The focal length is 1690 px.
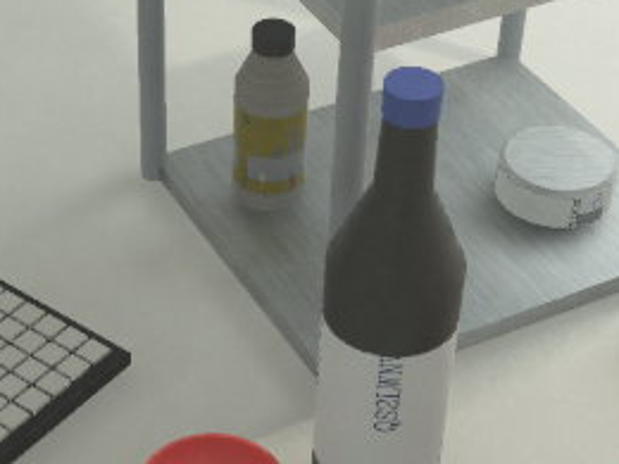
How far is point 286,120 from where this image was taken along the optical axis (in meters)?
1.17

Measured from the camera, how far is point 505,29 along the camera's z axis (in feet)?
4.47

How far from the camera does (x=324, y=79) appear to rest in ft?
4.50

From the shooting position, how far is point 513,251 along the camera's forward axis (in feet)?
3.90

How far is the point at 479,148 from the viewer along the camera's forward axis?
4.205 ft

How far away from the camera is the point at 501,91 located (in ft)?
4.40

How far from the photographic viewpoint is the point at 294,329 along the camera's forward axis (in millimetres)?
1117

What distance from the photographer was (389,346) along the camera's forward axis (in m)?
0.90
